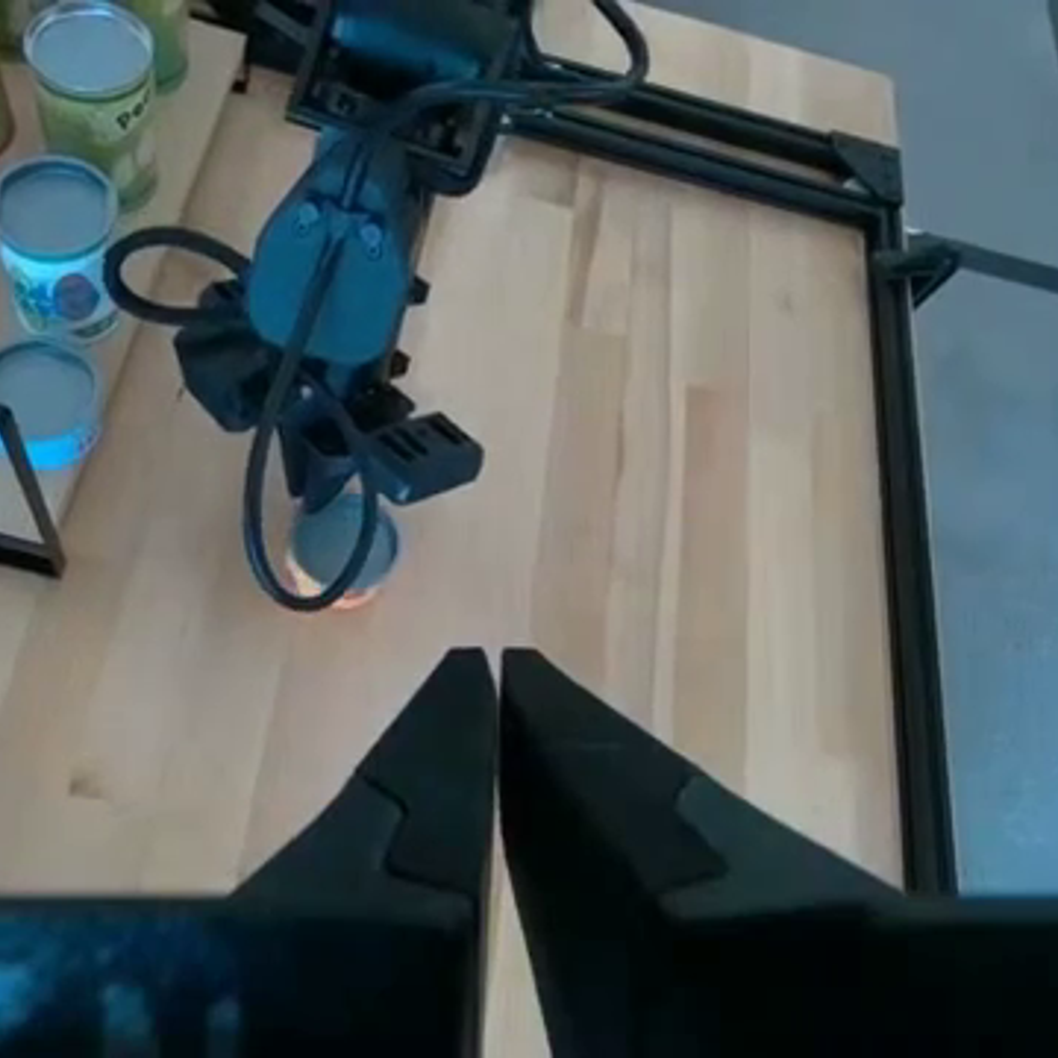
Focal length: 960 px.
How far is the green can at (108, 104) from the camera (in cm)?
50.6
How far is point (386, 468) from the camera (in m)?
0.434
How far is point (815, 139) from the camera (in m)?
0.769
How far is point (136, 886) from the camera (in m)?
0.485
